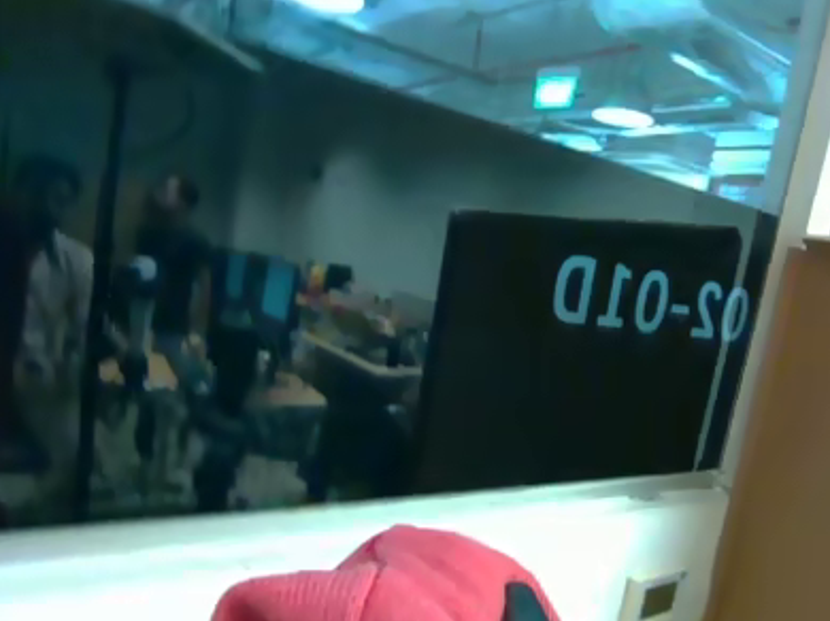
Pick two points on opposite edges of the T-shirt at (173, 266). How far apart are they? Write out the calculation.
Real span ≈ 8.9 cm
Opposite edges: (173, 226), (173, 332)
Span in pixels = 332 − 226 = 106 px
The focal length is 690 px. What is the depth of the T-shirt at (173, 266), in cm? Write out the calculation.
Distance = focal length × real span ÷ span in pixels = 690 × 8.9 ÷ 106 = 57.9 cm
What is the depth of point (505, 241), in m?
0.770
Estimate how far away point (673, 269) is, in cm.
94.3
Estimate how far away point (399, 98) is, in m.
0.660
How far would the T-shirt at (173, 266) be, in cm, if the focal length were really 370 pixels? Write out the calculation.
Distance = focal length × real span ÷ span in pixels = 370 × 8.9 ÷ 106 = 31.1 cm
